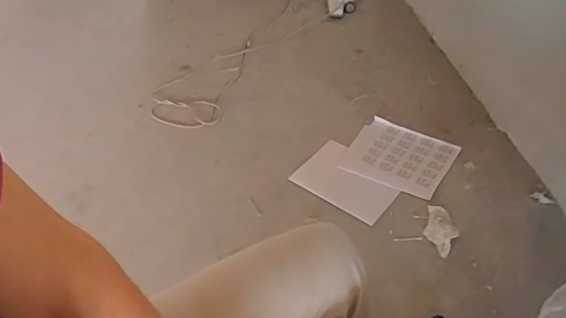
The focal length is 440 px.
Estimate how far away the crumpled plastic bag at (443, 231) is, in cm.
114.1
